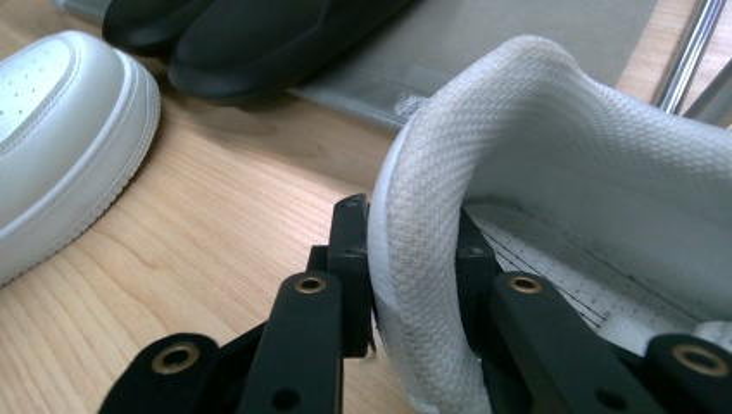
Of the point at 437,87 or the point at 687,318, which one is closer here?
the point at 687,318

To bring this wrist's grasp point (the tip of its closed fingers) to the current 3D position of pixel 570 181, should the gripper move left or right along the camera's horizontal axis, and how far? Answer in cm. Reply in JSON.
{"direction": "right", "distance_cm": 4.6}

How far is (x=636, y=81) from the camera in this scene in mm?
175

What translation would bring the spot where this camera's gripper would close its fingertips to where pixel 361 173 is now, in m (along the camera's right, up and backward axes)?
(-0.011, 0.023, -0.074)

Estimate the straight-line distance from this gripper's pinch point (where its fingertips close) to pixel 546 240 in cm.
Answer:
6.0

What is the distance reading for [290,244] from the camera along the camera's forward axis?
176 millimetres

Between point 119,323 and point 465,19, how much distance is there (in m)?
0.244

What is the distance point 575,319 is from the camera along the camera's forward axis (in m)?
0.061

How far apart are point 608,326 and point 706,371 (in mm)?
62

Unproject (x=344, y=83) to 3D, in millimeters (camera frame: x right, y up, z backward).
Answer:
(-12, 69, -212)

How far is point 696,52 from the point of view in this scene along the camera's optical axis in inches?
6.80

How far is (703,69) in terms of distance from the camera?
17.0 cm

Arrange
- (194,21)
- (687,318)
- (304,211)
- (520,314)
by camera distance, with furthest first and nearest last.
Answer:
1. (194,21)
2. (304,211)
3. (687,318)
4. (520,314)

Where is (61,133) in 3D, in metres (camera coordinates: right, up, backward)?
(-0.148, 0.036, -0.181)

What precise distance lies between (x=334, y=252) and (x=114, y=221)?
0.600 ft

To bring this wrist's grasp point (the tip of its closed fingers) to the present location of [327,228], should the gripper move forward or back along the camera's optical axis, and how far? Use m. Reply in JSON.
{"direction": "forward", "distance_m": 0.063}

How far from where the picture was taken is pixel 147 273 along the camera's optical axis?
18.4cm

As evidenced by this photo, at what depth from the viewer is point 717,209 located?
8.2 cm

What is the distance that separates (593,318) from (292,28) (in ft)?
0.605

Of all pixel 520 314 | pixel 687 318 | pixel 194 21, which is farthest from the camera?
pixel 194 21

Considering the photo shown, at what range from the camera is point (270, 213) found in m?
0.187

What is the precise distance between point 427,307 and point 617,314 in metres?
0.075

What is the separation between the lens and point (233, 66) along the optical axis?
0.189 metres

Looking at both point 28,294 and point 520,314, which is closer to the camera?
point 520,314

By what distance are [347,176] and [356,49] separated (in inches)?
3.53

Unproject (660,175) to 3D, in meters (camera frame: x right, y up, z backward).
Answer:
(0.067, 0.007, -0.085)

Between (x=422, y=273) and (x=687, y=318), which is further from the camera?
(x=687, y=318)
